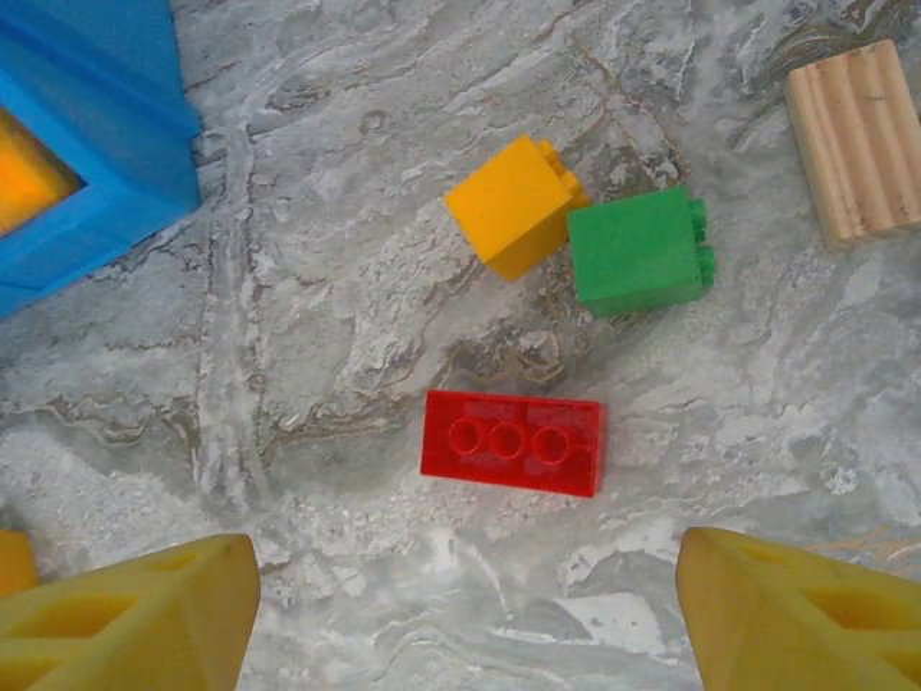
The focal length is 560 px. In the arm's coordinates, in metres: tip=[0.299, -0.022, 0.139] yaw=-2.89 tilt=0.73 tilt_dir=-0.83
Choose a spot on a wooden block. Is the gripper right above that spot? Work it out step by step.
Wooden block: pixel (856, 137)
Where the gripper would land: (598, 498)
Gap right in the image ≈ 0.092 m
Gap up in the image ≈ 0.112 m
Image right, in the arm's axes = (cos(yaw), sin(yaw)) = (cos(-2.89), sin(-2.89)) = (-0.969, -0.249)
Image up, in the arm's axes = (-sin(yaw), cos(yaw)) = (0.249, -0.969)
Move = gap right × image right + gap up × image up = 0.092 × (-0.969, -0.249) + 0.112 × (0.249, -0.969) = (-0.061, -0.131) m
Target = tip + move = (0.299, -0.022) + (-0.061, -0.131) = (0.238, -0.153) m
Distance to move = √((-0.061)² + (-0.131)²) = 0.145 m
Lined up (within 0.02 m)? 0.145 ≥ 0.02, so no
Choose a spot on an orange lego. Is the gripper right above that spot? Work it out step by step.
Orange lego: pixel (514, 202)
Where the gripper would land: (598, 498)
Gap right in the image ≈ -0.016 m
Gap up in the image ≈ 0.103 m
Image right, in the arm's axes = (cos(yaw), sin(yaw)) = (cos(-2.89), sin(-2.89)) = (-0.969, -0.249)
Image up, in the arm's axes = (-sin(yaw), cos(yaw)) = (0.249, -0.969)
Move = gap right × image right + gap up × image up = -0.016 × (-0.969, -0.249) + 0.103 × (0.249, -0.969) = (0.041, -0.096) m
Target = tip + move = (0.299, -0.022) + (0.041, -0.096) = (0.340, -0.118) m
Distance to move = √(0.041² + (-0.096)²) = 0.104 m
Lined up (within 0.02 m)? 0.104 ≥ 0.02, so no
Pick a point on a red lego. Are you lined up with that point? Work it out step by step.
Red lego: pixel (514, 442)
Where the gripper would land: (598, 498)
Gap right in the image ≈ -0.027 m
Gap up in the image ≈ 0.020 m
Image right, in the arm's axes = (cos(yaw), sin(yaw)) = (cos(-2.89), sin(-2.89)) = (-0.969, -0.249)
Image up, in the arm's axes = (-sin(yaw), cos(yaw)) = (0.249, -0.969)
Move = gap right × image right + gap up × image up = -0.027 × (-0.969, -0.249) + 0.020 × (0.249, -0.969) = (0.031, -0.013) m
Target = tip + move = (0.299, -0.022) + (0.031, -0.013) = (0.330, -0.035) m
Distance to move = √(0.031² + (-0.013)²) = 0.034 m
Lined up (within 0.02 m)? 0.034 ≥ 0.02, so no
